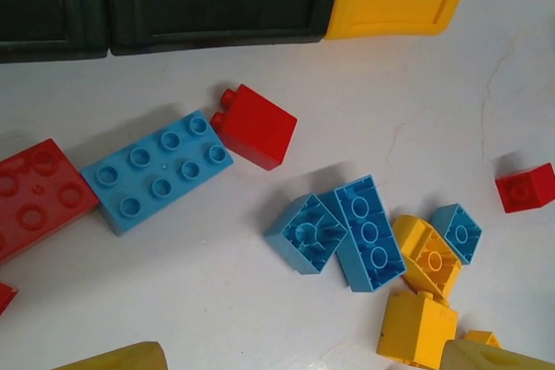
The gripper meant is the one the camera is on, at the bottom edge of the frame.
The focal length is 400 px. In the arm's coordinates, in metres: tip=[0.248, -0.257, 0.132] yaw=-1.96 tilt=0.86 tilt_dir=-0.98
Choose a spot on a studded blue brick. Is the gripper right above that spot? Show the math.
Studded blue brick: at (152, 171)
Spot straight below the gripper: (172, 334)
Gap right in the image ≈ -0.019 m
Gap up in the image ≈ 0.072 m
Image right, in the arm's axes = (cos(yaw), sin(yaw)) = (cos(-1.96), sin(-1.96)) = (-0.379, -0.925)
Image up, in the arm's axes = (-sin(yaw), cos(yaw)) = (0.925, -0.379)
Move = gap right * image right + gap up * image up = -0.019 * (-0.379, -0.925) + 0.072 * (0.925, -0.379) = (0.074, -0.010) m
Target = tip + move = (0.248, -0.257) + (0.074, -0.010) = (0.322, -0.267) m
Length of the move = sqrt(0.074^2 + (-0.010)^2) = 0.075 m
Lined up (within 0.02 m)? 0.075 >= 0.02, so no
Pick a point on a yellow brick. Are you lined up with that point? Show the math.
Yellow brick: at (420, 325)
Spot straight below the gripper: (172, 334)
Gap right in the image ≈ 0.136 m
Gap up in the image ≈ 0.002 m
Image right, in the arm's axes = (cos(yaw), sin(yaw)) = (cos(-1.96), sin(-1.96)) = (-0.379, -0.925)
Image up, in the arm's axes = (-sin(yaw), cos(yaw)) = (0.925, -0.379)
Move = gap right * image right + gap up * image up = 0.136 * (-0.379, -0.925) + 0.002 * (0.925, -0.379) = (-0.050, -0.127) m
Target = tip + move = (0.248, -0.257) + (-0.050, -0.127) = (0.198, -0.384) m
Length of the move = sqrt((-0.050)^2 + (-0.127)^2) = 0.136 m
Lined up (within 0.02 m)? 0.136 >= 0.02, so no
